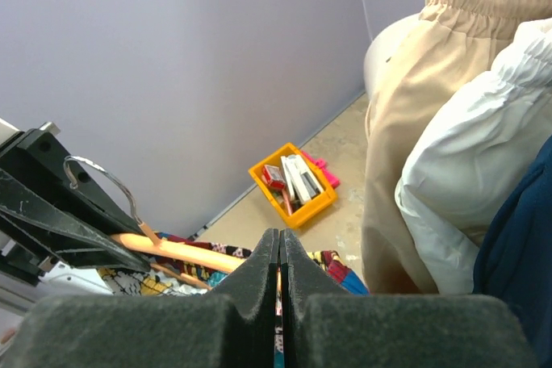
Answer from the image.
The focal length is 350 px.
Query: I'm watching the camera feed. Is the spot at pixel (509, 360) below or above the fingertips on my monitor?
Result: Below.
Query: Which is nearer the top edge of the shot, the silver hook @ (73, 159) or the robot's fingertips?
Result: The silver hook @ (73, 159).
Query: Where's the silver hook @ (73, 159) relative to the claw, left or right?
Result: Left.
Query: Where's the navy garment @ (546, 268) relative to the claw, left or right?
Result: Right.
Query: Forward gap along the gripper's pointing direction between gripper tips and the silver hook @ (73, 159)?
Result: 0.105 meters.
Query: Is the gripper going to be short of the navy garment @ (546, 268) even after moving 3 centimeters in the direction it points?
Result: No.
